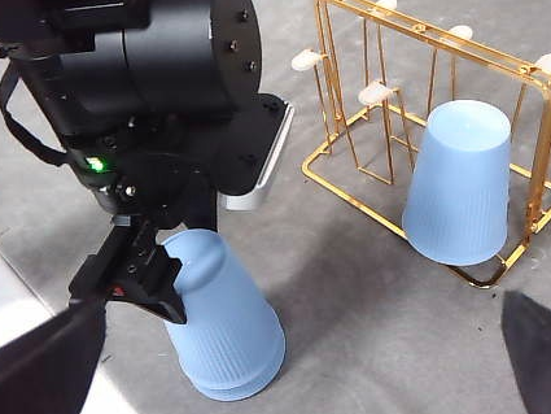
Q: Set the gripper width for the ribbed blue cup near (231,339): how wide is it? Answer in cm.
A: 7.3
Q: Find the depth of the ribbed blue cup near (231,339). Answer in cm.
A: 41.3
